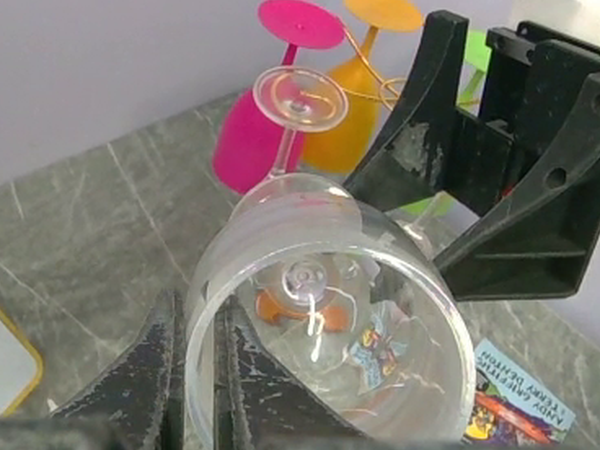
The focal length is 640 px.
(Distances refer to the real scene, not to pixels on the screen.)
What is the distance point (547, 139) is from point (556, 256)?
0.052 m

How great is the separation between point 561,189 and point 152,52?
64.1cm

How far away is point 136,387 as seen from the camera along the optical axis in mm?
86

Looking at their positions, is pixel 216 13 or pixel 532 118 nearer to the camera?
pixel 532 118

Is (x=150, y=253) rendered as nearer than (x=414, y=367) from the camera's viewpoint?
No

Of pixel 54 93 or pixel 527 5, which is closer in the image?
pixel 527 5

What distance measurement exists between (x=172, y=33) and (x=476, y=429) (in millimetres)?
589

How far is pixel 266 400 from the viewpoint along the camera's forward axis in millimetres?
85

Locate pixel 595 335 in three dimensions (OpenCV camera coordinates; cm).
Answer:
(40.3, 15.2, 93.8)

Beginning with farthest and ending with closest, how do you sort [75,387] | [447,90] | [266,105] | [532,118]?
[75,387] > [266,105] > [447,90] > [532,118]

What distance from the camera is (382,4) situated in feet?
1.957

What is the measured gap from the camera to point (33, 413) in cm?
57.7

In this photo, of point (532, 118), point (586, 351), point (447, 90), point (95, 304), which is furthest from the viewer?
point (586, 351)

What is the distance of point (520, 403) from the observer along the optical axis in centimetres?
75.9

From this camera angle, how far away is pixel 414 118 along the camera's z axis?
33.9cm

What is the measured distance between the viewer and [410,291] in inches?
6.94

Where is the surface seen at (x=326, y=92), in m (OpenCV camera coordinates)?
(0.019, -0.099, 0.485)

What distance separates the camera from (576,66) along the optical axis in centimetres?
28.2

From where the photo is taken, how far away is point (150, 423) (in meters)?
0.073

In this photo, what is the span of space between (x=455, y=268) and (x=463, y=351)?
0.127m

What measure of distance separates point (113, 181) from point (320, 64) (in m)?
0.416

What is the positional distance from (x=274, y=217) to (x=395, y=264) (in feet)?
0.112

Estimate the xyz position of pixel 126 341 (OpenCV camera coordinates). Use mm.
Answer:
(-185, 124, 662)
